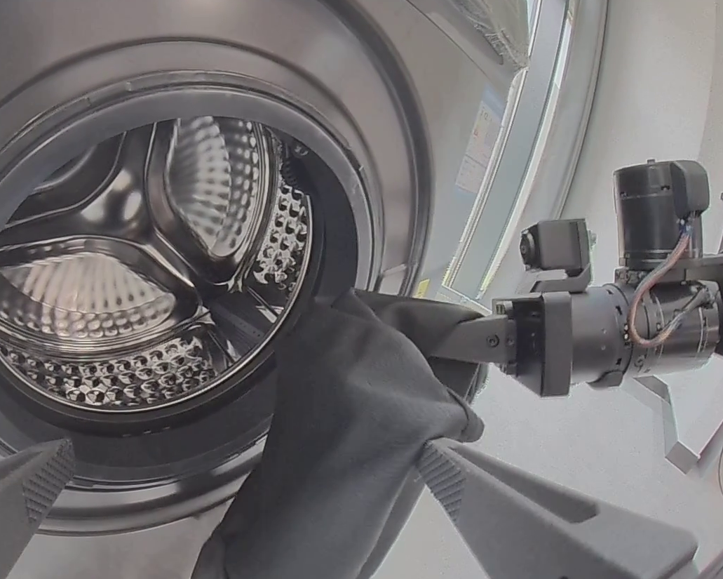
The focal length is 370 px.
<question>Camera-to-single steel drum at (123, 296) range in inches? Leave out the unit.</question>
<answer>18.1</answer>
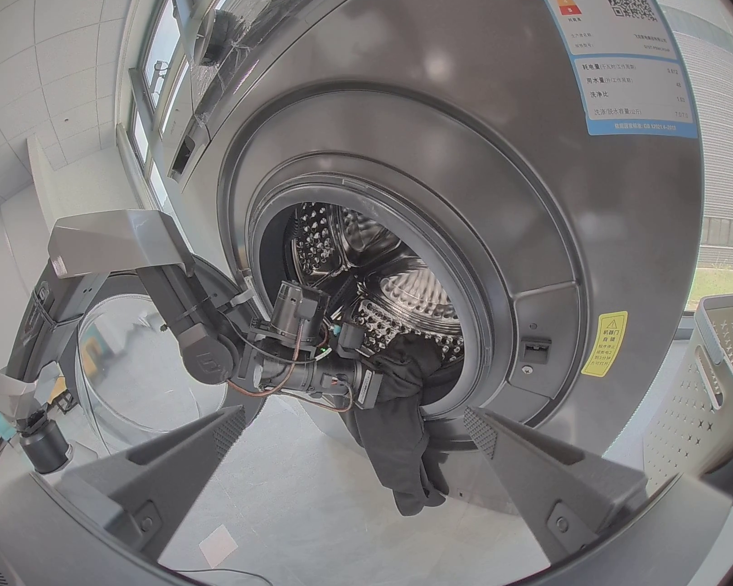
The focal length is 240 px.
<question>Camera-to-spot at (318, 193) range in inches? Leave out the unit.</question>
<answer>7.2</answer>
